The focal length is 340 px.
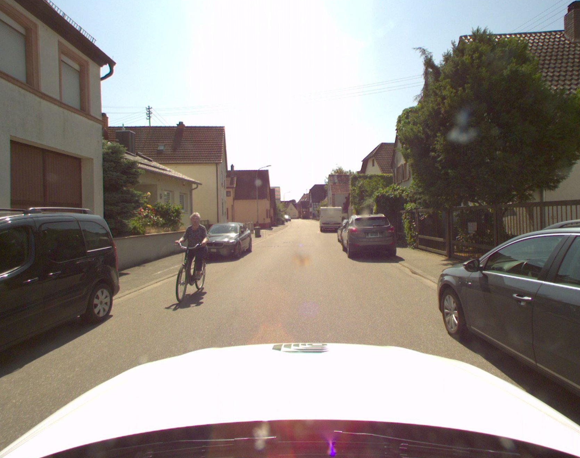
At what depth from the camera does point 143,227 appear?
1389 cm

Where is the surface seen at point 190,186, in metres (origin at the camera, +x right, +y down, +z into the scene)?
(-7.18, -3.07, 24.27)

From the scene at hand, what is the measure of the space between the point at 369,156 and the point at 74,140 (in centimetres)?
3430

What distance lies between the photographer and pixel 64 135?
8.64m

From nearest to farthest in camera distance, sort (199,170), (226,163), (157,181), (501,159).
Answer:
(501,159), (157,181), (199,170), (226,163)

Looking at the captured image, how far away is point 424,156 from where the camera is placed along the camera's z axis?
1055cm

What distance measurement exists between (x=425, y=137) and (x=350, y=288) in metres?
6.53

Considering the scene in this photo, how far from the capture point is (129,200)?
11419 millimetres

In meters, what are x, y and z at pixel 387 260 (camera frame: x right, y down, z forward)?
(3.44, 1.10, 11.89)

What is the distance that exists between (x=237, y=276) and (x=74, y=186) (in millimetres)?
5250

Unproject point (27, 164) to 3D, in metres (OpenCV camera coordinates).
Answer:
(-6.18, -1.51, 7.98)

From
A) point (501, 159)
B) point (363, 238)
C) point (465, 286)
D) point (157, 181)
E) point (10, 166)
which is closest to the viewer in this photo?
point (465, 286)

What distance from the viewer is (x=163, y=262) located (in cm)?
1300

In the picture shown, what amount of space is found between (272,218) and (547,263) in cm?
5764

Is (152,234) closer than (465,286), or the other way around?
(465,286)

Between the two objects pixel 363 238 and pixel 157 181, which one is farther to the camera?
pixel 157 181

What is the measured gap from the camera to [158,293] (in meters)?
7.66

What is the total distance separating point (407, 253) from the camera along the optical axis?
1369cm

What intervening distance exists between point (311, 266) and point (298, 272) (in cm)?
123

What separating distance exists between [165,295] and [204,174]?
2383 centimetres

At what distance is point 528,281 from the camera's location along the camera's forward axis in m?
2.97

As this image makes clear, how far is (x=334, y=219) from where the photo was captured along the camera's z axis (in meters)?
36.0

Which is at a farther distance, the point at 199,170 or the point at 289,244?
the point at 199,170
